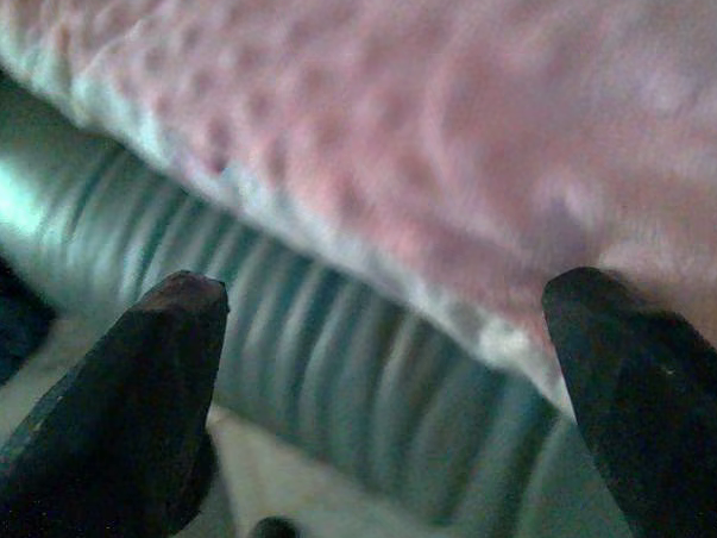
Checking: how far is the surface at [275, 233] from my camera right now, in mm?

It's 167 mm away.

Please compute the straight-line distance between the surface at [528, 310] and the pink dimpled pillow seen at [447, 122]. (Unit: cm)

Around 4.5 cm.

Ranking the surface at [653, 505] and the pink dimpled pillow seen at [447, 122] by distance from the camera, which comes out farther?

I think the pink dimpled pillow seen at [447, 122].

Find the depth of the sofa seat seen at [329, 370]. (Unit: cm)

16.0 cm.

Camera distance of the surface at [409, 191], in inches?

It's 4.3 in away.

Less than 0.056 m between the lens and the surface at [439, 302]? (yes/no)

No

